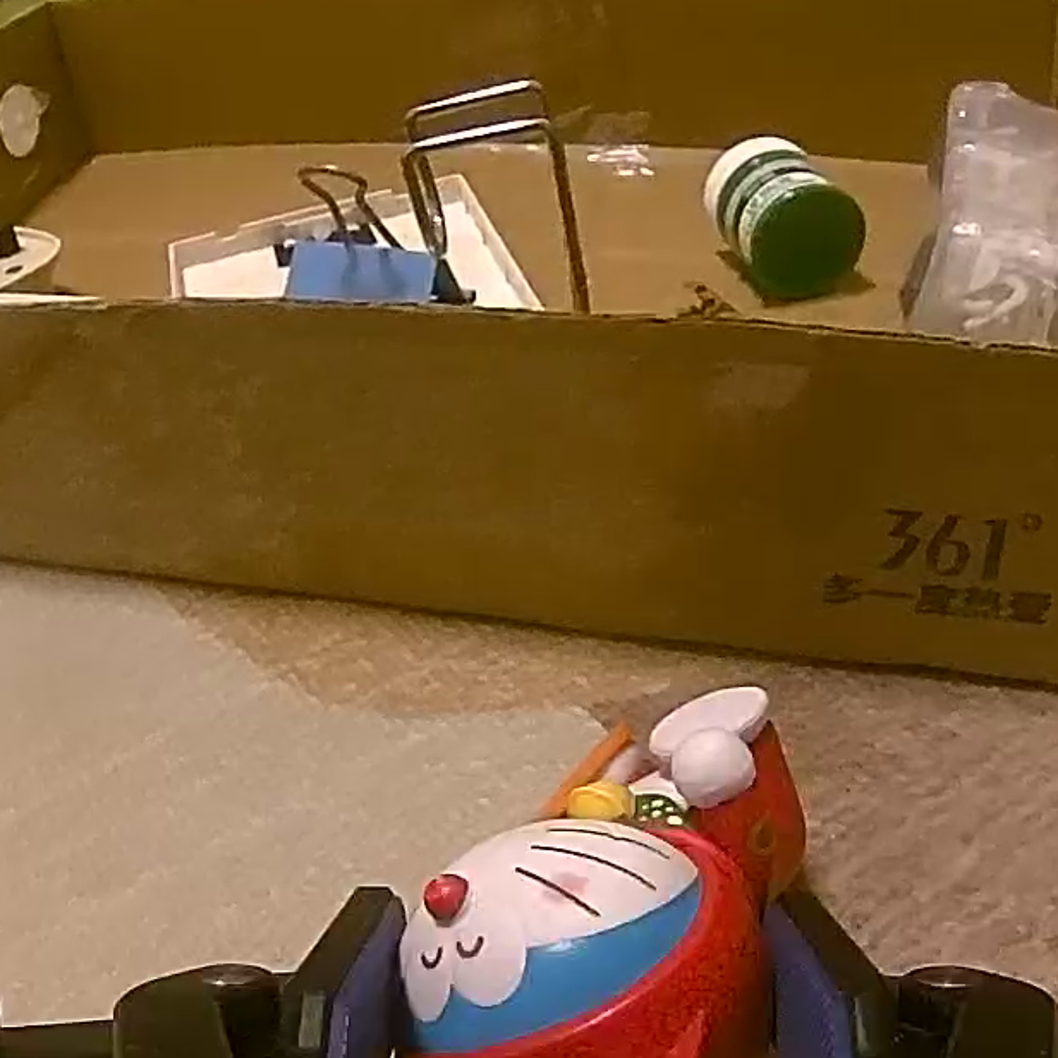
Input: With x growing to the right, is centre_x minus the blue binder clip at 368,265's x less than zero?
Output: no
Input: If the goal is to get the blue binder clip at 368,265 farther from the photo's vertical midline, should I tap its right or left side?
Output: right
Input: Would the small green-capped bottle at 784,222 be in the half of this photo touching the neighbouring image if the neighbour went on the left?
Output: no
